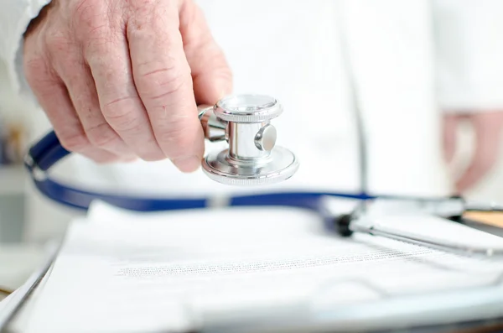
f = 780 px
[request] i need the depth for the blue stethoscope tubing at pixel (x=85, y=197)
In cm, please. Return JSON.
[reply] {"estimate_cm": 42.9}
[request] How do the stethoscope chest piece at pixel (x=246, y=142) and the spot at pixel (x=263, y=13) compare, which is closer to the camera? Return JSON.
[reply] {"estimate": "stethoscope chest piece at pixel (x=246, y=142)"}
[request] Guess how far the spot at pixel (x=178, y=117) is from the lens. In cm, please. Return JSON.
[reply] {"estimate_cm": 33.4}
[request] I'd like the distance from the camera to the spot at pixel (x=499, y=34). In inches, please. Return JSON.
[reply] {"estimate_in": 22.7}
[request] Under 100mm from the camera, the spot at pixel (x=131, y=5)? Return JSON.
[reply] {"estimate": false}
